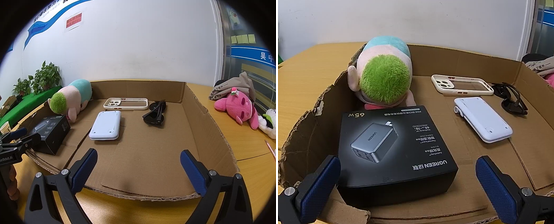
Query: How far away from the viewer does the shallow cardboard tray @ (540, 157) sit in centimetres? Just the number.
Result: 20.7
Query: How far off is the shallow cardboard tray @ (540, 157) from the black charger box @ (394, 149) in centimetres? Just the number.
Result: 24.1
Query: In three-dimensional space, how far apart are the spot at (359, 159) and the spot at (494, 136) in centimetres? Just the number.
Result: 18.1
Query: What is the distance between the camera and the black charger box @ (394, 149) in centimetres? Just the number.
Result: 13.8
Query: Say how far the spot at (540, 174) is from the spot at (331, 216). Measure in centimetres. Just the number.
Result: 26.2
